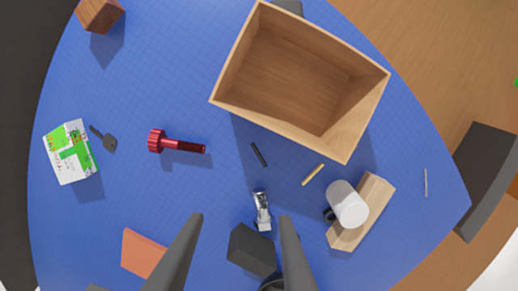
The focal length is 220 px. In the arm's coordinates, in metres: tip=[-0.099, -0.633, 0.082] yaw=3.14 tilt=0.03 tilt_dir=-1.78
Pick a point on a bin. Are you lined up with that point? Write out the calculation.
Bin: at (300, 82)
Going straight down, the gripper lands at: (249, 146)
Error right in the picture ≈ 0.056 m
Error up in the picture ≈ 0.075 m
Picture right, in the arm's axes = (cos(yaw), sin(yaw)) = (cos(3.14), sin(3.14)) = (-1.000, 0.002)
Picture up, in the arm's axes = (-sin(yaw), cos(yaw)) = (-0.002, -1.000)
Move = error right × picture right + error up × picture up = 0.056 × (-1.000, 0.002) + 0.075 × (-0.002, -1.000) = (-0.056, -0.075) m
Target = tip + move = (-0.099, -0.633) + (-0.056, -0.075) = (-0.155, -0.708) m
Length of the move = √((-0.056)² + (-0.075)²) = 0.094 m
Lined up (within 0.02 m)? 0.094 ≥ 0.02, so no
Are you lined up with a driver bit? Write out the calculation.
Driver bit: at (259, 154)
Going straight down, the gripper lands at: (249, 146)
Error right in the picture ≈ 0.011 m
Error up in the picture ≈ -0.008 m
Picture right, in the arm's axes = (cos(yaw), sin(yaw)) = (cos(3.14), sin(3.14)) = (-1.000, 0.002)
Picture up, in the arm's axes = (-sin(yaw), cos(yaw)) = (-0.002, -1.000)
Move = error right × picture right + error up × picture up = 0.011 × (-1.000, 0.002) + (-0.008) × (-0.002, -1.000) = (-0.011, 0.008) m
Target = tip + move = (-0.099, -0.633) + (-0.011, 0.008) = (-0.110, -0.625) m
Length of the move = √((-0.011)² + 0.008²) = 0.014 m
Lined up (within 0.02 m)? 0.014 < 0.02, so yes
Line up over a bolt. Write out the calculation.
Bolt: at (262, 211)
Going straight down, the gripper lands at: (249, 146)
Error right in the picture ≈ 0.015 m
Error up in the picture ≈ -0.076 m
Picture right, in the arm's axes = (cos(yaw), sin(yaw)) = (cos(3.14), sin(3.14)) = (-1.000, 0.002)
Picture up, in the arm's axes = (-sin(yaw), cos(yaw)) = (-0.002, -1.000)
Move = error right × picture right + error up × picture up = 0.015 × (-1.000, 0.002) + (-0.076) × (-0.002, -1.000) = (-0.015, 0.076) m
Target = tip + move = (-0.099, -0.633) + (-0.015, 0.076) = (-0.114, -0.557) m
Length of the move = √((-0.015)² + 0.076²) = 0.077 m
Lined up before moving (within 0.02 m)? 0.077 ≥ 0.02, so no
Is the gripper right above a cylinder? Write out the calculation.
Cylinder: at (346, 204)
Going straight down, the gripper lands at: (249, 146)
Error right in the picture ≈ 0.105 m
Error up in the picture ≈ -0.048 m
Picture right, in the arm's axes = (cos(yaw), sin(yaw)) = (cos(3.14), sin(3.14)) = (-1.000, 0.002)
Picture up, in the arm's axes = (-sin(yaw), cos(yaw)) = (-0.002, -1.000)
Move = error right × picture right + error up × picture up = 0.105 × (-1.000, 0.002) + (-0.048) × (-0.002, -1.000) = (-0.105, 0.048) m
Target = tip + move = (-0.099, -0.633) + (-0.105, 0.048) = (-0.204, -0.585) m
Length of the move = √((-0.105)² + 0.048²) = 0.115 m
Lined up (within 0.02 m)? 0.115 ≥ 0.02, so no
